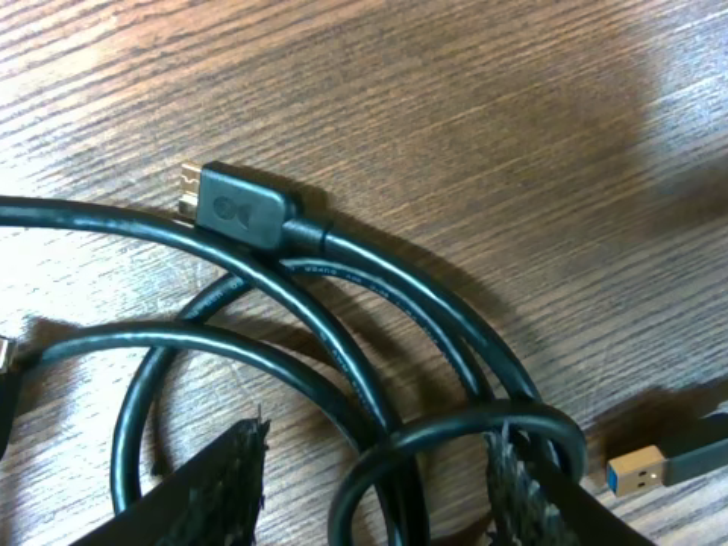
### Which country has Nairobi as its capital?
Kenya

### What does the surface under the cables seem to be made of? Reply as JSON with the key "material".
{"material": "wood"}

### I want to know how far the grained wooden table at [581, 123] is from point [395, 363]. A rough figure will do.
Approximately 7 cm.

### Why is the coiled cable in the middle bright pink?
It isn't pink; it's black.

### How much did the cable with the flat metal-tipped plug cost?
The photo can't tell me what the cable cost.

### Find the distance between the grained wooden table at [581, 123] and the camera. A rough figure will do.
About 12 cm.

